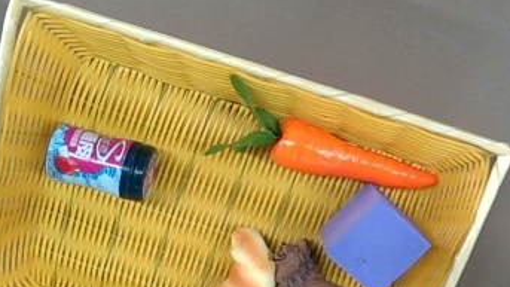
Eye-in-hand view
If you set the yellow basket at x=67, y=265 next to the bottle on a table, which would be smaller? -> bottle
From the camera's view, to reach the bottle, which way must the carrot travel horizontally? -> left
which way does the yellow basket at x=67, y=265 need to move to get to the carrot? left or right? -> right
For reaching the yellow basket at x=67, y=265, does the bottle go up or down in the picture? -> down
